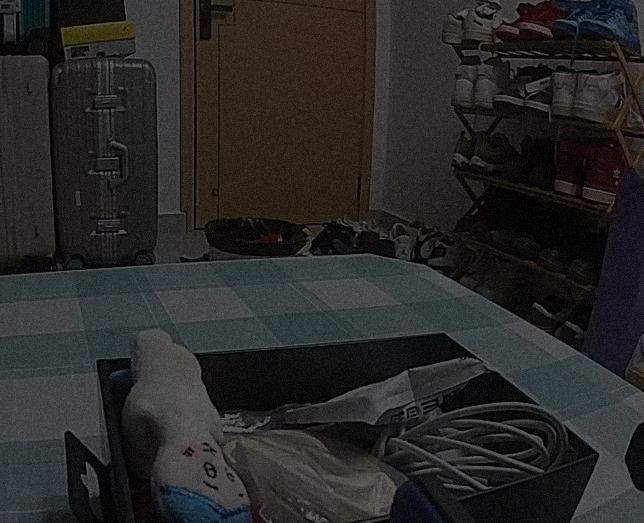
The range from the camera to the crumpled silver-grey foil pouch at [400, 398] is 0.23 meters.
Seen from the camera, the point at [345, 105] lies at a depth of 2.66 meters.
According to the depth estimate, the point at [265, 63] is 2.43 meters from the camera.
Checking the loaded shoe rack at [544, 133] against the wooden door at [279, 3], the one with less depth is the loaded shoe rack.
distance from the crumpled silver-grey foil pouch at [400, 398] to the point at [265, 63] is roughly 2.40 meters
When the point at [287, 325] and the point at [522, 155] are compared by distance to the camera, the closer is the point at [287, 325].
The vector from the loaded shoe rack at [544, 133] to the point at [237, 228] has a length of 1.04 meters.
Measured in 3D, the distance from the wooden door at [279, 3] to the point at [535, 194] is 1.43 meters.
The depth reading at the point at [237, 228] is 1.46 meters.
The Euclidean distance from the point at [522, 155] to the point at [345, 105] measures 1.14 meters.
